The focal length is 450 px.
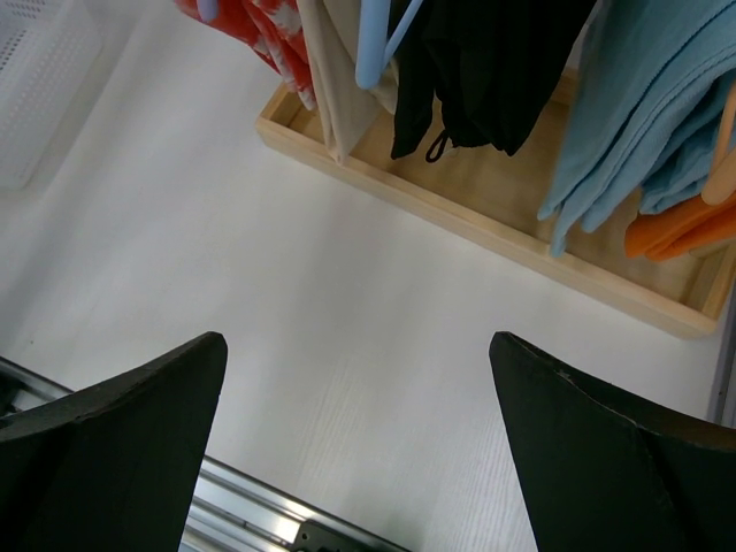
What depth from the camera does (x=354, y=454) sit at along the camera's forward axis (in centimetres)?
50.4

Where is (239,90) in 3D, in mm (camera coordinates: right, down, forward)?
(-188, -278, 656)

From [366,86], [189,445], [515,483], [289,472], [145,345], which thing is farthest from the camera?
[145,345]

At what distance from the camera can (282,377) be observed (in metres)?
0.538

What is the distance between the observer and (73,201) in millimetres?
644

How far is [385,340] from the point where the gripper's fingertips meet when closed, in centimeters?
38.8

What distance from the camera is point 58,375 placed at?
577mm

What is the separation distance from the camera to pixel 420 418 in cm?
50.5

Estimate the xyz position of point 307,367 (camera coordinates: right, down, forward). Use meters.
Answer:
(-0.072, 0.104, 0.537)

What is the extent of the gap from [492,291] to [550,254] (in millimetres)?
79

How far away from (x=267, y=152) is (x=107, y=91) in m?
0.296

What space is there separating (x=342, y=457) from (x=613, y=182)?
0.388 metres

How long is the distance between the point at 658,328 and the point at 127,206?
69.3 cm

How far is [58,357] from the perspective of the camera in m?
0.584

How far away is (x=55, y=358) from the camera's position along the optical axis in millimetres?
584

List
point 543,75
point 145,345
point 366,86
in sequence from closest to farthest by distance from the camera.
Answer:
point 366,86 < point 543,75 < point 145,345

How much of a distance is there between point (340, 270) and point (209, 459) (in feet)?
0.889

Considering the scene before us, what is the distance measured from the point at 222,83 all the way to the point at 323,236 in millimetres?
297

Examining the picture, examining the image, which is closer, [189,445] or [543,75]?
[189,445]

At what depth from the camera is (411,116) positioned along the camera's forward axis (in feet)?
1.089

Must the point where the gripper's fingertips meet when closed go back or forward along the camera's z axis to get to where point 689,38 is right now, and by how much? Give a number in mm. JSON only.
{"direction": "forward", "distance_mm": 45}

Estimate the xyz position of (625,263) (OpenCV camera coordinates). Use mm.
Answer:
(294, -18, 511)

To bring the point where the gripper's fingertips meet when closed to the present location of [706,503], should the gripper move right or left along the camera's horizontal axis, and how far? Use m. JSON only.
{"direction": "right", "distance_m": 0.047}

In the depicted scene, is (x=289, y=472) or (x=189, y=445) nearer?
(x=189, y=445)

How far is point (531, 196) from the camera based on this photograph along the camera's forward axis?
21.70 inches

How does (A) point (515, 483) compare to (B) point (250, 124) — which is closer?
(A) point (515, 483)

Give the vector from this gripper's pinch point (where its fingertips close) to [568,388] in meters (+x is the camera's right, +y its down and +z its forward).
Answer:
(0.047, 0.003, -0.052)
